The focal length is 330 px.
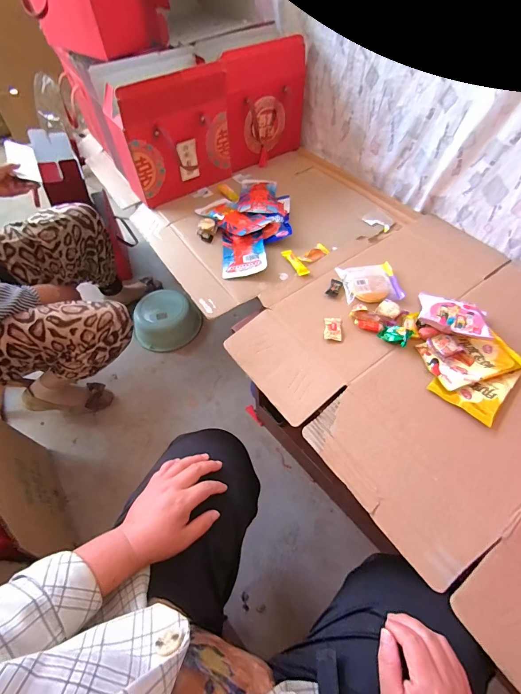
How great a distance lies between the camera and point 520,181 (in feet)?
2.162

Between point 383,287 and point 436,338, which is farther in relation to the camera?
point 383,287

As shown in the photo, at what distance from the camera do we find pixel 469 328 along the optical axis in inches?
22.43

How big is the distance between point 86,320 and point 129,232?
0.795 metres

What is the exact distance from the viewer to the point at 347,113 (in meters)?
0.884

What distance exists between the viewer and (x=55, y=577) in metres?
0.360

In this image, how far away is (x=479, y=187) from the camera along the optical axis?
2.362 ft

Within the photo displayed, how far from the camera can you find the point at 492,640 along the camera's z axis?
15.34 inches

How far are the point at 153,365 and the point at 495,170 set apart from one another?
3.529 ft

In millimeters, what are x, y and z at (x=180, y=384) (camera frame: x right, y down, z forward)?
(-273, 128, 1117)

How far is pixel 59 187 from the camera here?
1.037 m

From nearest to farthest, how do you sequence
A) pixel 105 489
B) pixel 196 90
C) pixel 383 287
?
1. pixel 383 287
2. pixel 196 90
3. pixel 105 489

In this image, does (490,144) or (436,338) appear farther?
(490,144)

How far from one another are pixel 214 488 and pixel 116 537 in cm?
13.8

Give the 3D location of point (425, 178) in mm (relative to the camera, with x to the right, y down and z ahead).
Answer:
(401, -408, 798)

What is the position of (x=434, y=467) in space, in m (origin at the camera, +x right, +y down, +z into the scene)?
(0.259, 0.179, 0.490)

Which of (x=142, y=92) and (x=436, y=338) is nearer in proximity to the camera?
(x=436, y=338)

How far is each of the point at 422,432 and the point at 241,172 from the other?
845 millimetres

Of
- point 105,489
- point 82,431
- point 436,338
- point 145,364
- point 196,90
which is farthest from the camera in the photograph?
point 145,364

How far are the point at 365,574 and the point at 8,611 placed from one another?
0.441 meters

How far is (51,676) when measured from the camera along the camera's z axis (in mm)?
234

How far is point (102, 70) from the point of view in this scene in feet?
2.326

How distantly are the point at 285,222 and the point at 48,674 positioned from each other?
0.791m
